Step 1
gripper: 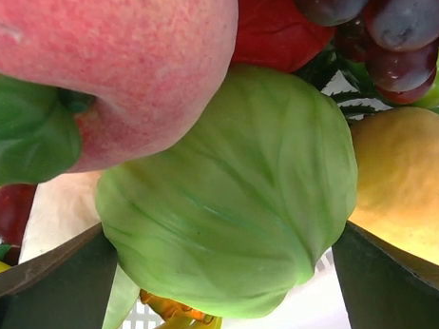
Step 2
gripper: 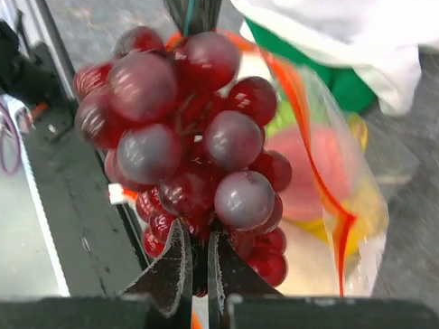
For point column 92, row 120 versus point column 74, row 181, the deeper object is point column 74, row 181.
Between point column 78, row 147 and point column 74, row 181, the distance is 5.1 centimeters.
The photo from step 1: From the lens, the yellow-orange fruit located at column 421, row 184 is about 14.4 centimeters away.
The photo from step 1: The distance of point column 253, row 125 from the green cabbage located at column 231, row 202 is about 2.4 centimeters.
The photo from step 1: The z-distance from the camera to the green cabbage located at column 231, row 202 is 10.4 centimeters.
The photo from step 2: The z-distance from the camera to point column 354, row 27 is 35.0 centimeters.
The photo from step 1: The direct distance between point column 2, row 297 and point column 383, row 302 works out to 9.2 centimeters.
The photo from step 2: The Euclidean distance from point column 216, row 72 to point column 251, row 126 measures 2.3 centimeters.
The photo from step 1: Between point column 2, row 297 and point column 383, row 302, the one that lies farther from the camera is point column 383, row 302.
